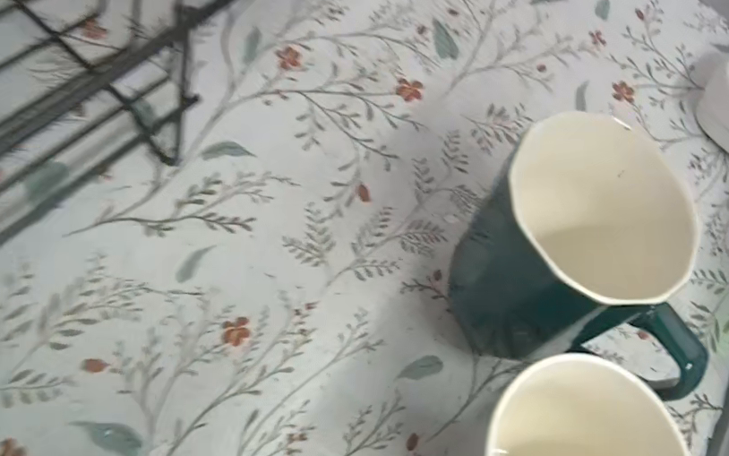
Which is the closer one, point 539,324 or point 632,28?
point 539,324

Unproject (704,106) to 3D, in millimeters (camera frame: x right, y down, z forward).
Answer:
(246, -82, 419)

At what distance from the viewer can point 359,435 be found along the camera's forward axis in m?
0.286

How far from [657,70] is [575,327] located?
0.288m

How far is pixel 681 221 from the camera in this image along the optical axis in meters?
0.241

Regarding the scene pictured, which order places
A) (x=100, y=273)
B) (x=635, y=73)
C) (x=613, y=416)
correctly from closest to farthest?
(x=613, y=416) < (x=100, y=273) < (x=635, y=73)

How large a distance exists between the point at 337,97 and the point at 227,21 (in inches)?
3.09

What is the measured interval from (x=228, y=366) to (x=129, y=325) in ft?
0.159

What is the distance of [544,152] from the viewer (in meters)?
0.250

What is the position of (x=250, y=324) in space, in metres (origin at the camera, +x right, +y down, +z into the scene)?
(-0.055, 0.045, 0.301)

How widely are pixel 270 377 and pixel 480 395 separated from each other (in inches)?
4.22

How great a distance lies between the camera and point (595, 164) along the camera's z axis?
0.850ft

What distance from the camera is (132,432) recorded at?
0.270 meters

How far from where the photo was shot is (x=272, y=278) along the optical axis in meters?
0.314

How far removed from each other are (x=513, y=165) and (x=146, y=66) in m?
0.226

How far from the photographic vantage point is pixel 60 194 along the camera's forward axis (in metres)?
0.313

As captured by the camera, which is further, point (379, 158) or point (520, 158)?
point (379, 158)

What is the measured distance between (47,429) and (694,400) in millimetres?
332

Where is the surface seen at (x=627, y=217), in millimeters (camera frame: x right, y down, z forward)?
(118, -4, 260)

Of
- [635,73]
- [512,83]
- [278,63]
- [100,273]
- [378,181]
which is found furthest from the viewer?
[635,73]

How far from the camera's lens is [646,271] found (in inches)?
9.60

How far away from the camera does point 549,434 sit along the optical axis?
0.266 meters

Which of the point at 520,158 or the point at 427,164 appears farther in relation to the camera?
the point at 427,164
